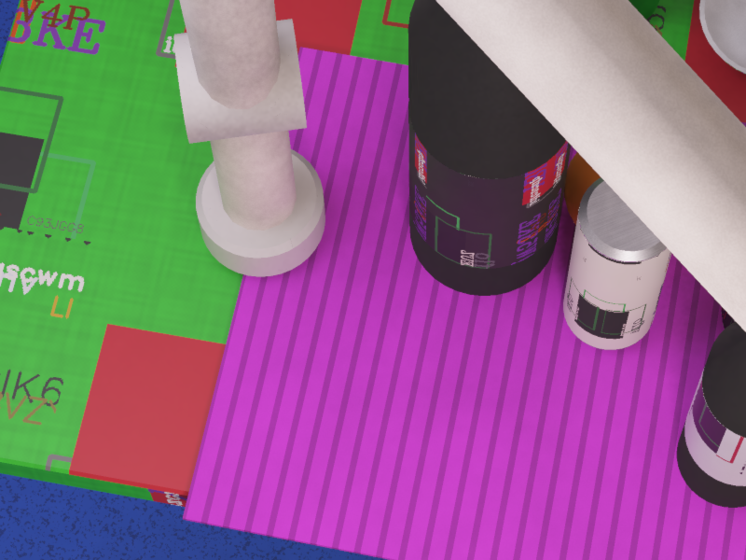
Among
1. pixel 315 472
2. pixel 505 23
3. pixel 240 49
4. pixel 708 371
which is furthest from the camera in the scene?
pixel 315 472

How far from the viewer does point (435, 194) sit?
3.688ft

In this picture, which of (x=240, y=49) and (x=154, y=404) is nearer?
(x=240, y=49)

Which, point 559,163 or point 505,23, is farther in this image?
point 559,163

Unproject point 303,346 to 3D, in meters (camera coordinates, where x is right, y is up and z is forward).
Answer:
(-0.040, -0.039, 1.212)

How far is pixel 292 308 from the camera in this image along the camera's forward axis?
4.007 feet

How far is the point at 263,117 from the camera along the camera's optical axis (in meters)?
1.07

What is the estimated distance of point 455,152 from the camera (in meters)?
1.06

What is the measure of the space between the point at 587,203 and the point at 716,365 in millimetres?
114

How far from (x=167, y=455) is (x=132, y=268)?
11.9cm

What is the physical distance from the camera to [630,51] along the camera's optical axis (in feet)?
2.10

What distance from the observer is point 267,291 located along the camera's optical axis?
122.6 cm

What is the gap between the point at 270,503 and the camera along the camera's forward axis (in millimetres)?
1174

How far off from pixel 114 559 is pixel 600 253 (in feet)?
3.60

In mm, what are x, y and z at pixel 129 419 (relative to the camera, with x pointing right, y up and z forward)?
(-140, -80, 1199)

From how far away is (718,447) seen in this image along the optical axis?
3.587 ft

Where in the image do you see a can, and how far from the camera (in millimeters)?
(613,273), 1104 millimeters

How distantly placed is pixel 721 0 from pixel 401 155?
223 millimetres
